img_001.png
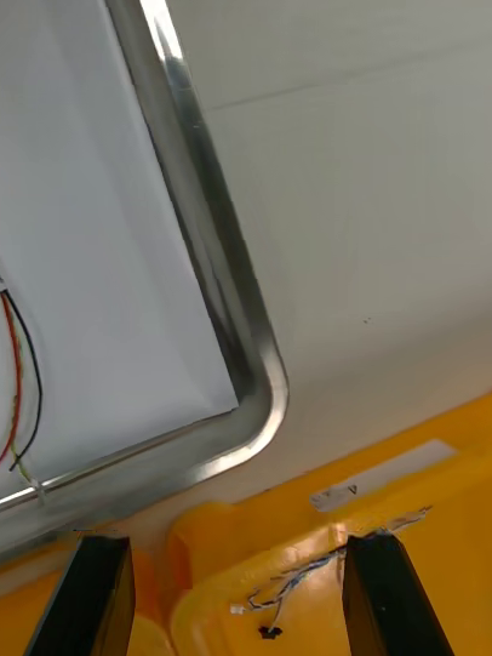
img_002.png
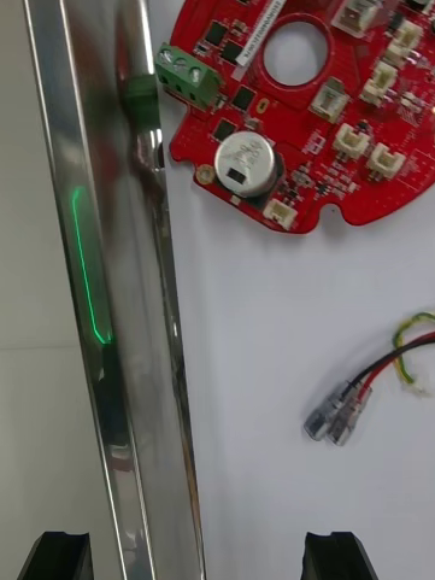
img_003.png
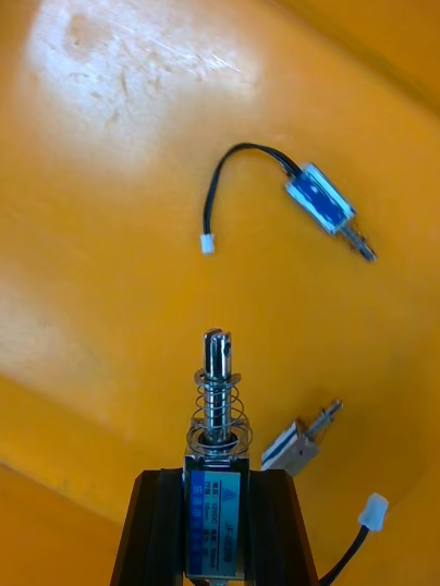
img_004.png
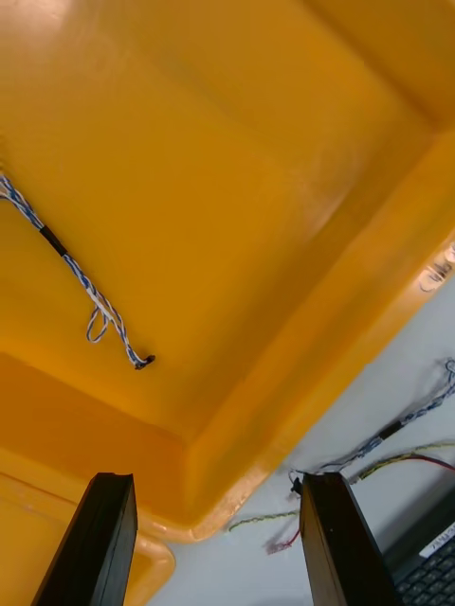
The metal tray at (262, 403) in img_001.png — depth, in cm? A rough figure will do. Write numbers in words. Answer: twenty-six centimetres
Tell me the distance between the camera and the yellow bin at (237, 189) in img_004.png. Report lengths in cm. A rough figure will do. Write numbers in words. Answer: twenty-two centimetres
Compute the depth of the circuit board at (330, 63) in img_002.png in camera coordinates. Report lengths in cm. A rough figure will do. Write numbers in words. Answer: fourteen centimetres
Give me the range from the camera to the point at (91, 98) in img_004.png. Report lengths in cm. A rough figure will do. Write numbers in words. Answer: twenty centimetres
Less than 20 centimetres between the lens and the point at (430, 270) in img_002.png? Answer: yes
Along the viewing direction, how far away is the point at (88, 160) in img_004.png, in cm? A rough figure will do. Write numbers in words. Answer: twenty-one centimetres
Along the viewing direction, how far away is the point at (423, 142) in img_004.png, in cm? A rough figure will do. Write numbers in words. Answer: twenty-two centimetres
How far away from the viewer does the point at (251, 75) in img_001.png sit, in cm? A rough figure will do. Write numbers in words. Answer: twenty-four centimetres
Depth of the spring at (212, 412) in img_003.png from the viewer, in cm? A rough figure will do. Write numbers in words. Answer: nine centimetres
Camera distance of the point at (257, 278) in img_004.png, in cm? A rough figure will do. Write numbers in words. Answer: twenty-four centimetres
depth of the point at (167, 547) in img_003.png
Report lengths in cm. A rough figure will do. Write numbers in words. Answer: eight centimetres
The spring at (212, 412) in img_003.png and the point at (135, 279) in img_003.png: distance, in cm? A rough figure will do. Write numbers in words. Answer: twelve centimetres
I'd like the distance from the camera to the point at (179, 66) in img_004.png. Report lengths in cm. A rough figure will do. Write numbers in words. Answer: nineteen centimetres
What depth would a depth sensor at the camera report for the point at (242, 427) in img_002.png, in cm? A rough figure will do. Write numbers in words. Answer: sixteen centimetres
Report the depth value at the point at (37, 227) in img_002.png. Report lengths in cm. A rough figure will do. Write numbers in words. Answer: sixteen centimetres
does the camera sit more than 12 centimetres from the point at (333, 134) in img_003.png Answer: yes
